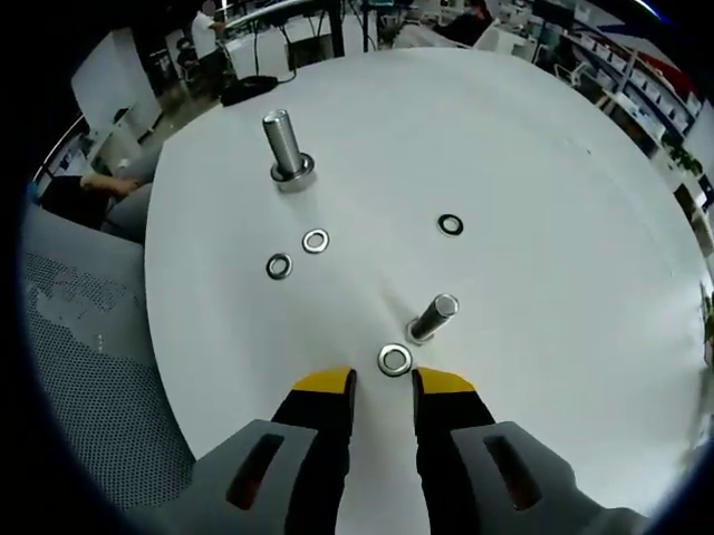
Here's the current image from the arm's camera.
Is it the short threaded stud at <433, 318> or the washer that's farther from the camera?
The washer.

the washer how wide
2.0 centimeters.

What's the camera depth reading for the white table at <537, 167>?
19.8 centimeters.

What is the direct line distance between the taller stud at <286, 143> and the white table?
24.7 centimeters.

